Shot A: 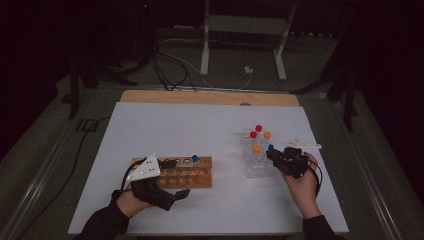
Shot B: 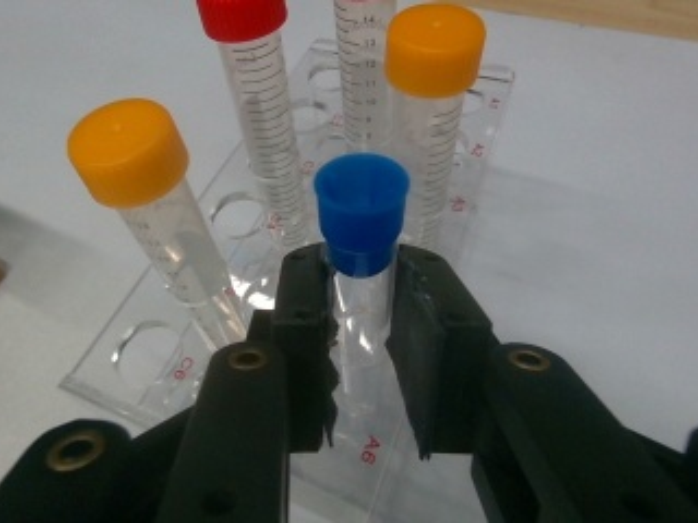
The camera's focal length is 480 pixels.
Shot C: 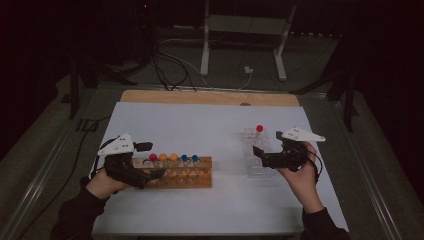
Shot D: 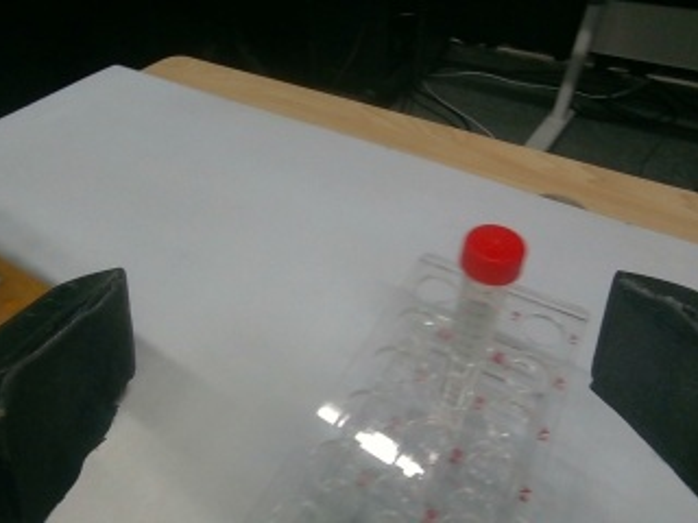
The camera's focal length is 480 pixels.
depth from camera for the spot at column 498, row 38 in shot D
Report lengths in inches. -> The camera is 78.6 inches from the spot at column 498, row 38 in shot D.
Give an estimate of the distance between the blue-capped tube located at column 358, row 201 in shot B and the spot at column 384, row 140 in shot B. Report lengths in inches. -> I get 3.7 inches.
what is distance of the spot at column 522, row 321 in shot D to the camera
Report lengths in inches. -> The camera is 8.4 inches from the spot at column 522, row 321 in shot D.
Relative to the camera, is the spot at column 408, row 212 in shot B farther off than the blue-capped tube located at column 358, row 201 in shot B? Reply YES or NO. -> YES.
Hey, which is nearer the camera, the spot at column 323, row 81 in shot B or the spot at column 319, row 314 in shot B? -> The spot at column 319, row 314 in shot B is the nearer one.
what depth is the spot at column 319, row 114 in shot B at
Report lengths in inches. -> The spot at column 319, row 114 in shot B sits about 6.7 inches away.
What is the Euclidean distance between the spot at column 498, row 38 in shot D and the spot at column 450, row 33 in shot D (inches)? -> I get 7.8 inches.
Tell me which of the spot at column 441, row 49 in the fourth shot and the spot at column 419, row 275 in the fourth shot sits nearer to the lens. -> The spot at column 419, row 275 in the fourth shot is closer.
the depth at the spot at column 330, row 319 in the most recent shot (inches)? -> Looks like 11.8 inches.
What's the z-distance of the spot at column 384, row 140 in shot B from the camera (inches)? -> Approximately 6.1 inches.
